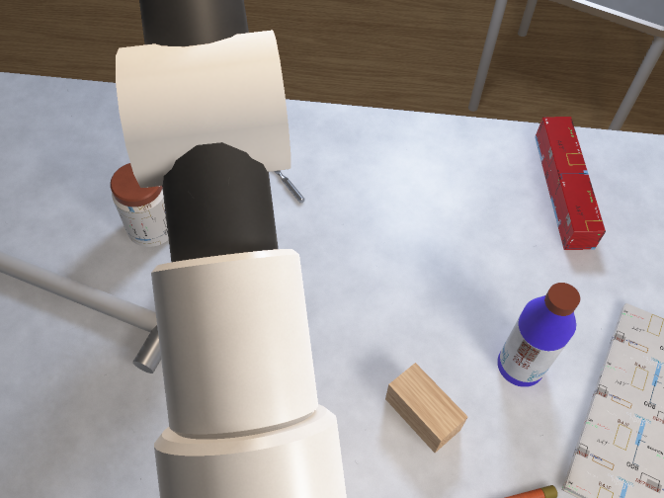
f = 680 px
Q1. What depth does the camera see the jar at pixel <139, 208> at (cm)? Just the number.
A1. 81

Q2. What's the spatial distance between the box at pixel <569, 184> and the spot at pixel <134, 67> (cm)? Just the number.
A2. 72

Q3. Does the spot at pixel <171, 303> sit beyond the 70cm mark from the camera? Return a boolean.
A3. False

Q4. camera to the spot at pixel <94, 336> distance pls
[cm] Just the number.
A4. 81

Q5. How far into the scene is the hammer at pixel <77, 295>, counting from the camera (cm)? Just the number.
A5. 81

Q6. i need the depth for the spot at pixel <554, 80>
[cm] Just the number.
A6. 210

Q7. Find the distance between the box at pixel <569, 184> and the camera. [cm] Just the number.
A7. 89

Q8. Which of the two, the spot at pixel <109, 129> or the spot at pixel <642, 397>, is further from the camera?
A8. spot at pixel <109, 129>

